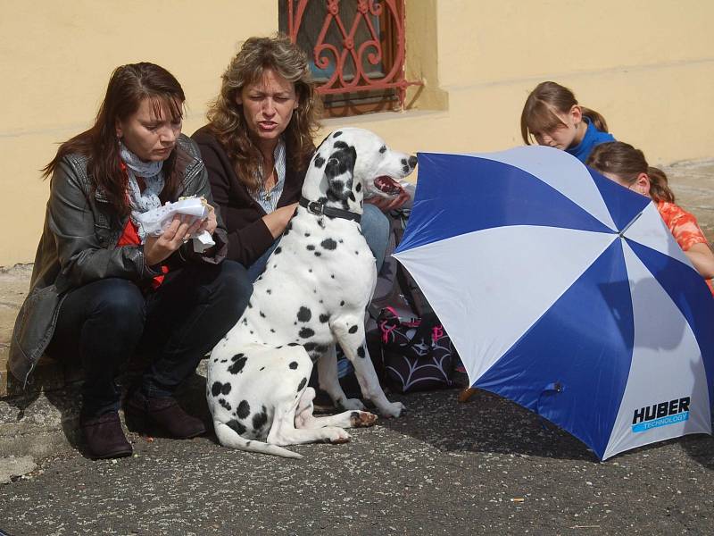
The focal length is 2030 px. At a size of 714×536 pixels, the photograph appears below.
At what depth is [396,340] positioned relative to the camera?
9.34 metres

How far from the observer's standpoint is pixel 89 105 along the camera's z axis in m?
11.3

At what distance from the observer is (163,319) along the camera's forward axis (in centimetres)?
829

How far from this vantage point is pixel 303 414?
840 cm

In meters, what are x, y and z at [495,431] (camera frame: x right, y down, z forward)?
(0.58, 0.69, 8.55)

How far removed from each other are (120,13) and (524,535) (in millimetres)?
5351

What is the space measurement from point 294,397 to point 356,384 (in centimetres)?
140

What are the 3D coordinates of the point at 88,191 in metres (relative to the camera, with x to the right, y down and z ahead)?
(-1.03, -0.29, 7.79)

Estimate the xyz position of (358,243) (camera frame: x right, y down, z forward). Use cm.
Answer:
(1, -10, 855)

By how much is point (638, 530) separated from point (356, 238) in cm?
218

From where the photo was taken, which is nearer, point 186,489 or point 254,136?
point 186,489

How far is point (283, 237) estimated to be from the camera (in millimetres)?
8648

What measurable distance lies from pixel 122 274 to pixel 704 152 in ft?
33.0

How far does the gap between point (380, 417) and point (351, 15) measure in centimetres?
541

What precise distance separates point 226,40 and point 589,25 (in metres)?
4.27

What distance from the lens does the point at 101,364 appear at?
7801 millimetres

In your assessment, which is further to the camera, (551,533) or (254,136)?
(254,136)

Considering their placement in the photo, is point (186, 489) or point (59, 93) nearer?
point (186, 489)

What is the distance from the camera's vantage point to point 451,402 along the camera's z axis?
9.21 metres

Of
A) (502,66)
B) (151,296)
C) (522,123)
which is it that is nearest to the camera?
(151,296)

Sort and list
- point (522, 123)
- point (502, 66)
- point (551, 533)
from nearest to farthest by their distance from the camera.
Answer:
point (551, 533), point (522, 123), point (502, 66)

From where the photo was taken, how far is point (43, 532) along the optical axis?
695cm

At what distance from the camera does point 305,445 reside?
8203 millimetres
